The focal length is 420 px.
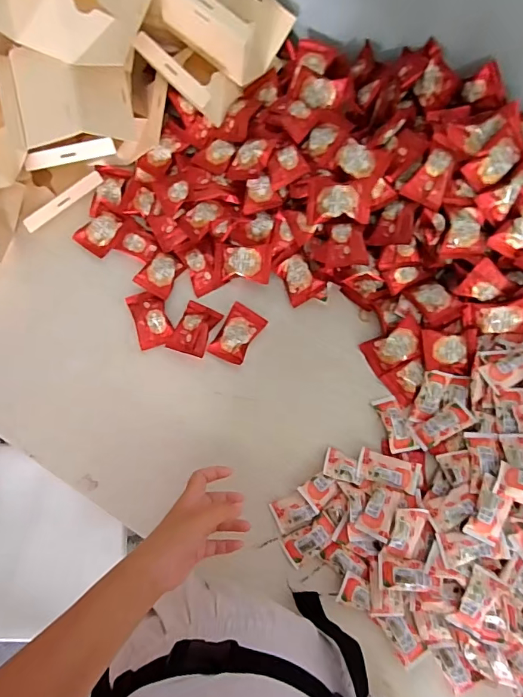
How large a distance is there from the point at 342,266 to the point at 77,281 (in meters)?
0.366

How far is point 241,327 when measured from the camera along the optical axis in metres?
0.585

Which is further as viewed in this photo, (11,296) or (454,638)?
(11,296)

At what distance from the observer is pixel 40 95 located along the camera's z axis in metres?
0.520

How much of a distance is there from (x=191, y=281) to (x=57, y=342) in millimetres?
206

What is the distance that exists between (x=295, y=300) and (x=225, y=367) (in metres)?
0.136

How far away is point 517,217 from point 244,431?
0.430 meters

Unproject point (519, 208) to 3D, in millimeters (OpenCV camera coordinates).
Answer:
(310, -167, 564)

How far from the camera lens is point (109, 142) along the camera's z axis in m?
0.534

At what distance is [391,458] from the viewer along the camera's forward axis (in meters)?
0.556

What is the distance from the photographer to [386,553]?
51.6 cm

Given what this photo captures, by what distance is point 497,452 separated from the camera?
54.1 centimetres

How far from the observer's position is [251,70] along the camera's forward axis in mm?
634

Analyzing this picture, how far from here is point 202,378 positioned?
0.575m

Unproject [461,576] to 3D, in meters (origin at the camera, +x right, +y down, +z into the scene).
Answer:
(0.231, 0.269, 0.502)

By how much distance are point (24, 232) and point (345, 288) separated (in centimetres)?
46.8

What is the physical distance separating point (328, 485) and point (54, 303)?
448mm

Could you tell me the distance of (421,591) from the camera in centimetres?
50.9

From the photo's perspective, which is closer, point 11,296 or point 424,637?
point 424,637

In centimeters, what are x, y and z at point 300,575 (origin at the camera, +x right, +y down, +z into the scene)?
(4.7, 28.5, 51.8)
